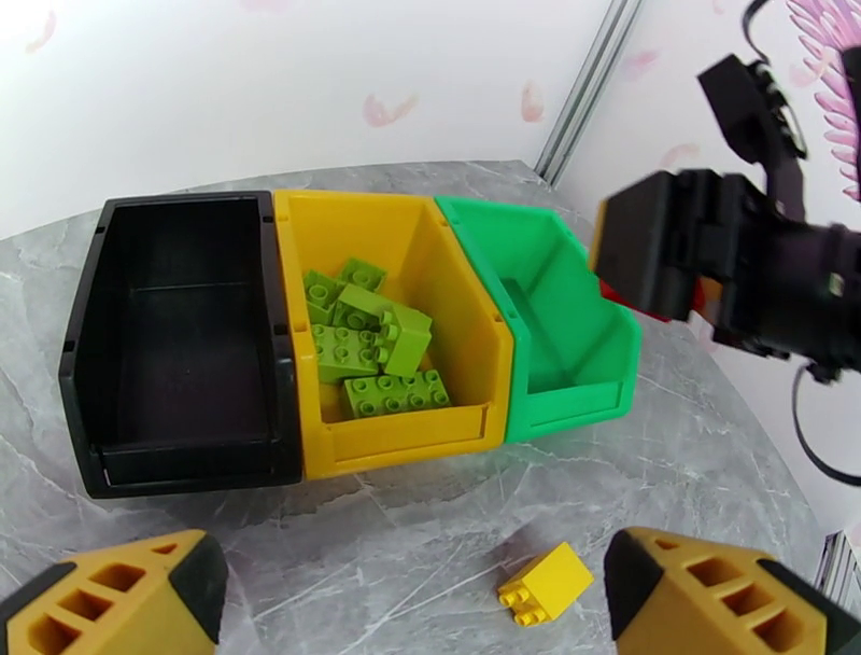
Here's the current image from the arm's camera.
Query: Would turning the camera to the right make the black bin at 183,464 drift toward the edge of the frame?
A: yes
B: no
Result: A
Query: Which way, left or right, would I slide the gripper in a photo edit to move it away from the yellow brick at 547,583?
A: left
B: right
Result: A
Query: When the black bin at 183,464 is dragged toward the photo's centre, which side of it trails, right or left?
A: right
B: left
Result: B
